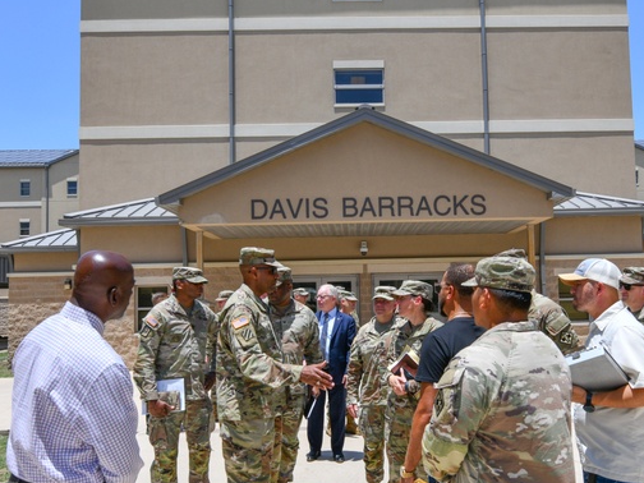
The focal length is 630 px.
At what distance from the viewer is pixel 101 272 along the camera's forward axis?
107 inches

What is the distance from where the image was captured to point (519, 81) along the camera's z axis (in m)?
22.8

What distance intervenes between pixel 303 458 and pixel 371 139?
8.09 metres

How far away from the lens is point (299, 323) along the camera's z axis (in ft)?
17.9

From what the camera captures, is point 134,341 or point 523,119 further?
point 523,119

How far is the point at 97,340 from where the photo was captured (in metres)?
2.61

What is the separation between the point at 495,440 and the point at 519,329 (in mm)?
451

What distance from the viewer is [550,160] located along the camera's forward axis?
22204 mm

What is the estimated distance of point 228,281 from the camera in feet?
54.9

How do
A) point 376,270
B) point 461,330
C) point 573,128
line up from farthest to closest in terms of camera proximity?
1. point 573,128
2. point 376,270
3. point 461,330

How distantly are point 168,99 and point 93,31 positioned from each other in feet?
11.8

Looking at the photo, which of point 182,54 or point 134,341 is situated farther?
point 182,54

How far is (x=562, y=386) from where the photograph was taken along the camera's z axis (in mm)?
2455

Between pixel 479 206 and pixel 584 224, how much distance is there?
17.2 ft

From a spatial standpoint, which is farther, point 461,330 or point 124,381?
point 461,330

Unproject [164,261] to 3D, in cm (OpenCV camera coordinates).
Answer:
(-427, 56, 1755)

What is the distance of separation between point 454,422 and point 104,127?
22.5 m

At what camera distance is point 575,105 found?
22602 mm

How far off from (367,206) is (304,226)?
176 cm

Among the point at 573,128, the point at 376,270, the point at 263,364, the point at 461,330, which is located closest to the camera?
the point at 461,330

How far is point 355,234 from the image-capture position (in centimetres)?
1653

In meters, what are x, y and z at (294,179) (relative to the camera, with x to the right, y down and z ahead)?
(-0.58, -1.35, 14.00)

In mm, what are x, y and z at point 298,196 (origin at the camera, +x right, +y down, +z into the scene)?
(-493, -979, 13929)
